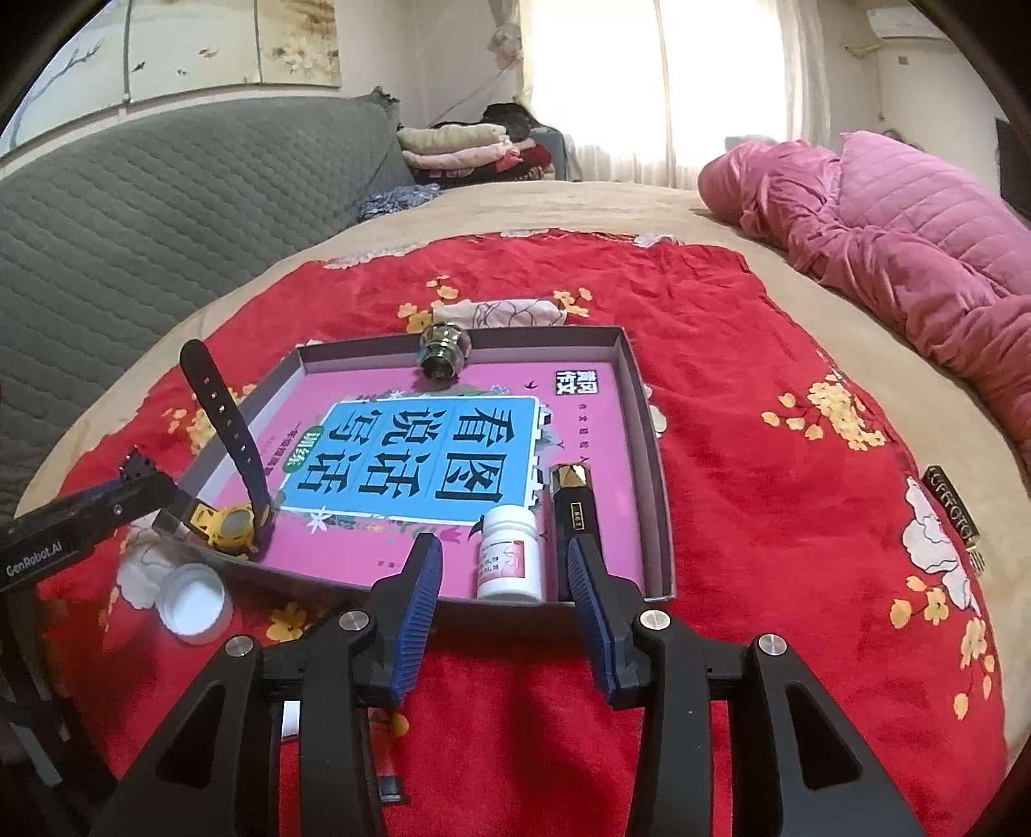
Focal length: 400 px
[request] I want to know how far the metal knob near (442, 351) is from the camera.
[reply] 29.8cm
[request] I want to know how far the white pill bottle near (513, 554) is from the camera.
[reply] 16.2cm
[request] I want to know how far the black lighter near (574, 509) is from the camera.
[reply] 18.1cm
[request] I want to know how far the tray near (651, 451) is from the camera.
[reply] 20.2cm
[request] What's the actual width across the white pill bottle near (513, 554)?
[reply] 2.8cm
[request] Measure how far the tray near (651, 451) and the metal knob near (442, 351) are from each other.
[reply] 17.6cm
